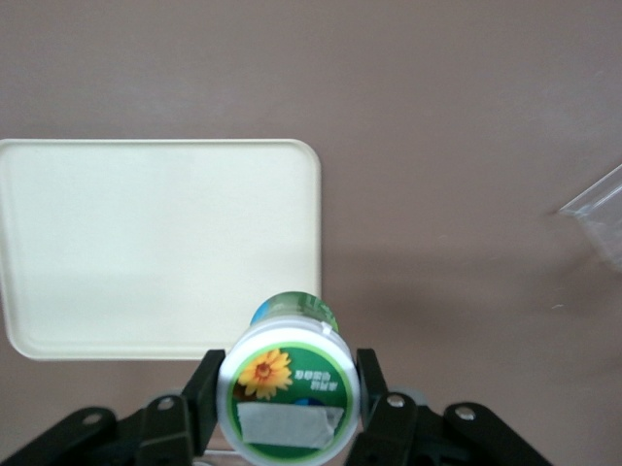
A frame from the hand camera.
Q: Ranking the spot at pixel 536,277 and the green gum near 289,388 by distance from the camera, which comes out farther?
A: spot at pixel 536,277
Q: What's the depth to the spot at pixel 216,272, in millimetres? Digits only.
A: 456
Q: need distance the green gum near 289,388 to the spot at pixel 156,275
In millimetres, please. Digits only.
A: 371
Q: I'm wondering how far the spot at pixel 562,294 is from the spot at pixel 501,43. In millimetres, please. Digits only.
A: 311
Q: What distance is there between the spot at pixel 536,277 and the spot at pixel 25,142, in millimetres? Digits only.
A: 631
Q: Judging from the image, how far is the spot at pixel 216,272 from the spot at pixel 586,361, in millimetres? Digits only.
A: 487
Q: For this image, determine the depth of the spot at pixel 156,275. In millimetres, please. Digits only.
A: 456
